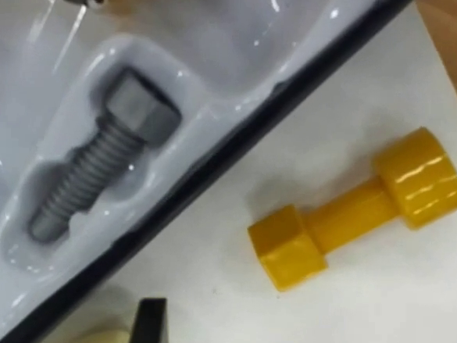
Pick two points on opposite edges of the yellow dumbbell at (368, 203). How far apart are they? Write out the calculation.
True size ≈ 6.7 cm
Edge pixels: (258, 259), (451, 162)
Size in the image = √((451 − 258)² + (259 − 162)²) = 216 px
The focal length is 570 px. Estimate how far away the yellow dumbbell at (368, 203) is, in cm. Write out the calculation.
Distance from the camera = focal length × true size / size in the image = 570 × 6.7 / 216 = 17.7 cm
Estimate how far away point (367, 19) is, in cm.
14.7
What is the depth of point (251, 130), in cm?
15.8
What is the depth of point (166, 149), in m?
0.146
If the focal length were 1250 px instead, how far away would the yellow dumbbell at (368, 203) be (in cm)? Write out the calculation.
Distance from the camera = focal length × true size / size in the image = 1250 × 6.7 / 216 = 38.8 cm
